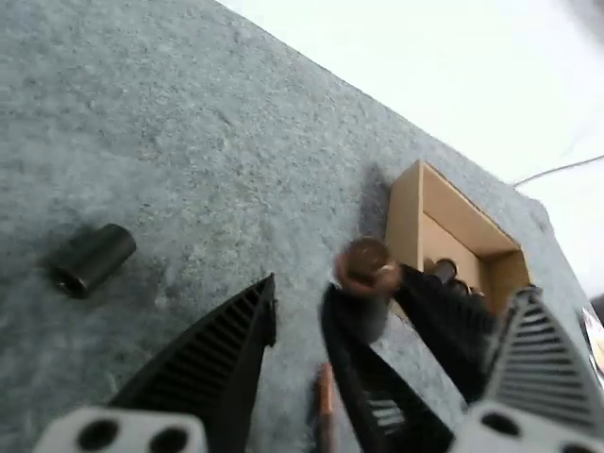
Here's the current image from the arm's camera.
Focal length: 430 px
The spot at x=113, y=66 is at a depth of twenty-five centimetres.
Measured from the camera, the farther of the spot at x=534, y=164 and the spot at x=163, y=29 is the spot at x=534, y=164.
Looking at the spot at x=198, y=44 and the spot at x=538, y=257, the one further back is the spot at x=538, y=257.
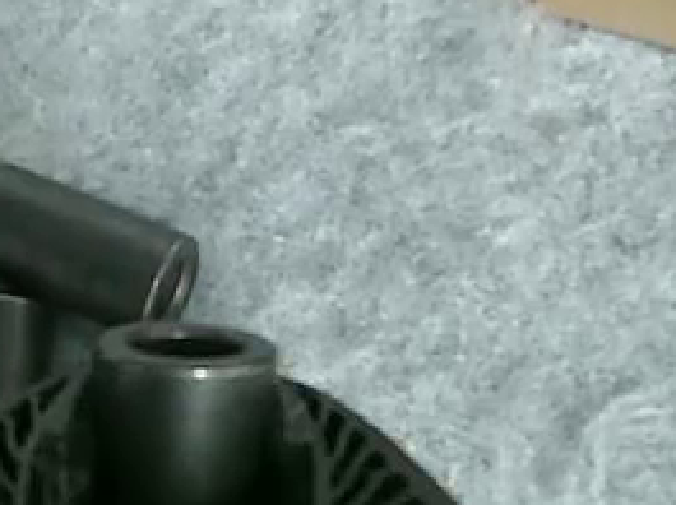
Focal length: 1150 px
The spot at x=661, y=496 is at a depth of sixteen centimetres.
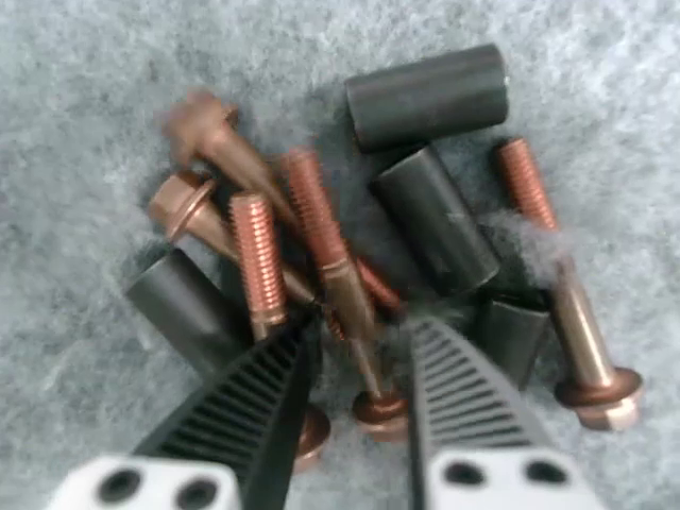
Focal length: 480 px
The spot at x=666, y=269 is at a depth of twelve centimetres.
